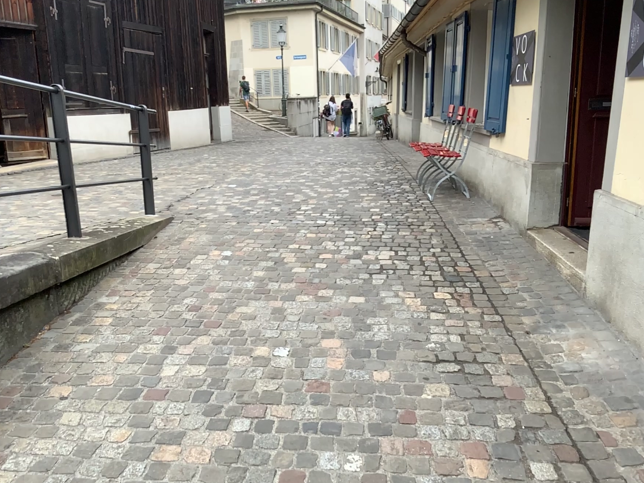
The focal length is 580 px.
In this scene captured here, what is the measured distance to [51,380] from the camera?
267 cm

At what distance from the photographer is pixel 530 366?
108 inches

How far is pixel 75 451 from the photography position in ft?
7.12

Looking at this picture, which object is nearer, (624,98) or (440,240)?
(624,98)

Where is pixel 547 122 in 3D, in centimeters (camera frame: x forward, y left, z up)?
(431, -165, 87)

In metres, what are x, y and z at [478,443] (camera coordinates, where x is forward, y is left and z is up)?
(2.21, -0.58, -0.76)

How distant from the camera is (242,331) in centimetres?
314

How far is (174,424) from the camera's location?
234cm

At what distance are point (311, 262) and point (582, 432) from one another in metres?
2.30

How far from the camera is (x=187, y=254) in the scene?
4.38 meters

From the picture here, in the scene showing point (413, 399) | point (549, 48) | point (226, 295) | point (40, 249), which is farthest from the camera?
point (549, 48)

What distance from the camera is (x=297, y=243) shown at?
467 centimetres

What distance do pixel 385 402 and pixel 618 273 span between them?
136cm

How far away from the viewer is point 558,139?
4.38m

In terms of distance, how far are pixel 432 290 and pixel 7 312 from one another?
2394mm

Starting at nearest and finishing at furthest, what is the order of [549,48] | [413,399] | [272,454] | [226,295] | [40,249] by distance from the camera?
[272,454] < [413,399] < [40,249] < [226,295] < [549,48]

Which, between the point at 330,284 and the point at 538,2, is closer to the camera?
the point at 330,284

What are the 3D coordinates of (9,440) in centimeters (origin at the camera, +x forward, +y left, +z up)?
(223, 121, -77)

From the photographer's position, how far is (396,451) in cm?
216

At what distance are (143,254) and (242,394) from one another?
215cm

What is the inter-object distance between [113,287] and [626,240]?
2960 mm

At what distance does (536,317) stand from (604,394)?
76cm
